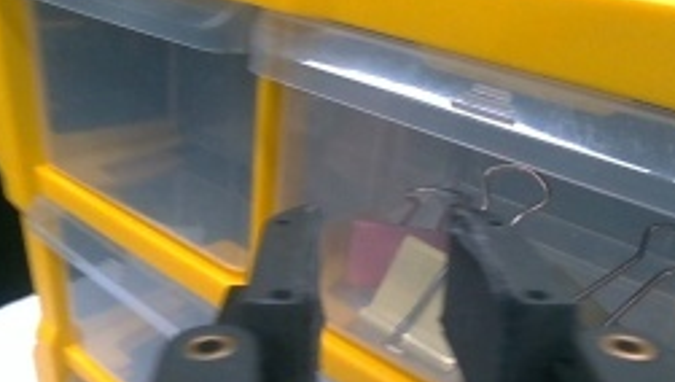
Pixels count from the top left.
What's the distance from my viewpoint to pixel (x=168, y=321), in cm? It's roughly 19.6 centimetres from the lens.
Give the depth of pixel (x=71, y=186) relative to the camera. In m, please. 0.225 metres or so.
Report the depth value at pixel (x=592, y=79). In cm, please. Its depth is about 9.8 centimetres.
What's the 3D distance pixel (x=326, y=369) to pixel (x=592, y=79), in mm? Around 102 millimetres, point to point.
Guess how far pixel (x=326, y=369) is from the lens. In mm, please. Depth: 160 millimetres.
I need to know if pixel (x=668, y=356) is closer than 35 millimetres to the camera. nope
